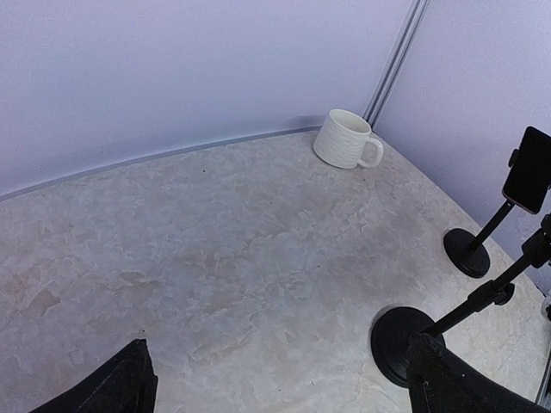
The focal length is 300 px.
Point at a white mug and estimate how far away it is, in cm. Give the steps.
Pixel: (343, 137)
Edges: (321, 128), (381, 158)
Size in pixels = √((381 − 321)² + (158 − 128)²) = 67 px
Real size ≈ 13.1 cm
Depth = focal length × real size ÷ size in pixels = 300 × 13.1 ÷ 67 = 58.7 cm
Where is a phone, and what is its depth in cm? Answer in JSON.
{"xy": [529, 180], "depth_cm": 34.6}
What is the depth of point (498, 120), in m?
0.555
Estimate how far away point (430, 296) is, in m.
0.407
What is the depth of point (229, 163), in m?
0.513
